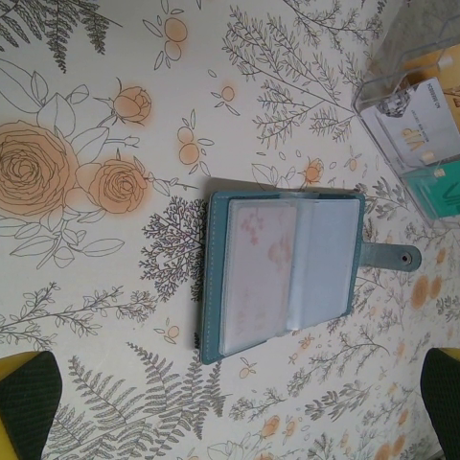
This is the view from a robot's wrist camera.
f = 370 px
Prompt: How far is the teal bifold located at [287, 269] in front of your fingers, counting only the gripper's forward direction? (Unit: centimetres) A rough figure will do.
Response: 15 centimetres ahead.

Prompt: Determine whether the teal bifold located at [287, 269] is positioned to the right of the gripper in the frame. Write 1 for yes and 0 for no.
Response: 1

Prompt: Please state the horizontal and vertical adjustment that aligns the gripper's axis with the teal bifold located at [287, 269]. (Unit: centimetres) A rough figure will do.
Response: Move the gripper 3 centimetres right and 6 centimetres down.

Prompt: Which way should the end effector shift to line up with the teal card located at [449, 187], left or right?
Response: Easy: right.

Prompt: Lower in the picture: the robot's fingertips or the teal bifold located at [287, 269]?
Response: In the picture, the robot's fingertips appear lower than the teal bifold located at [287, 269].

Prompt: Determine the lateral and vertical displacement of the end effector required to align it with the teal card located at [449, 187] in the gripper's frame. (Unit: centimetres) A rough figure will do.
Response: The alignment correction needed for the teal card located at [449, 187] in the tool frame is 20 centimetres right and 4 centimetres down.

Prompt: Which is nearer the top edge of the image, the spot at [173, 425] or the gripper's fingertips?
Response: The gripper's fingertips are closer to the top edge than the spot at [173, 425].

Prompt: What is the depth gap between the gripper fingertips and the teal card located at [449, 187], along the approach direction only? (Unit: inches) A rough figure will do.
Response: Around 10 inches to go.

